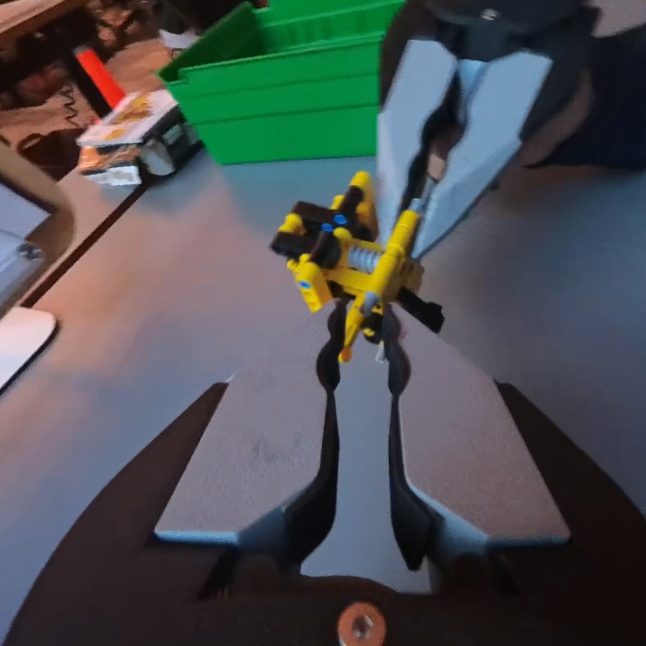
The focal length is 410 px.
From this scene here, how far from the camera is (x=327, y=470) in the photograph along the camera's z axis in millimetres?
73

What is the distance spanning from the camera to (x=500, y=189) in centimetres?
32.9

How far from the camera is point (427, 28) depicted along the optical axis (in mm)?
193

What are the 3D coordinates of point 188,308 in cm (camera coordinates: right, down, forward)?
(-10.4, -1.0, 34.5)

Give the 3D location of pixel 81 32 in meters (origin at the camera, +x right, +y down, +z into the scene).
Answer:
(-0.935, -1.145, 1.810)

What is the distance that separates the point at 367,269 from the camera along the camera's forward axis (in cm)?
16.8

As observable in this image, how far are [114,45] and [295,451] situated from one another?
584.9 centimetres

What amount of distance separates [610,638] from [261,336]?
26.6cm

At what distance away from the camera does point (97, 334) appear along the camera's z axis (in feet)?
1.168

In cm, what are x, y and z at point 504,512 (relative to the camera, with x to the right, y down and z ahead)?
(3.0, 3.1, 6.3)

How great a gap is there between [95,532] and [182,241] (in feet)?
1.247

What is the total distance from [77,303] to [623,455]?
16.84 inches

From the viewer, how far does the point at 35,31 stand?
166.3cm

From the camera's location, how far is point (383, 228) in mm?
174

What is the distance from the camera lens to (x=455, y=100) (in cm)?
18.9

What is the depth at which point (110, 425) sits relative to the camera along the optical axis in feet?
0.939
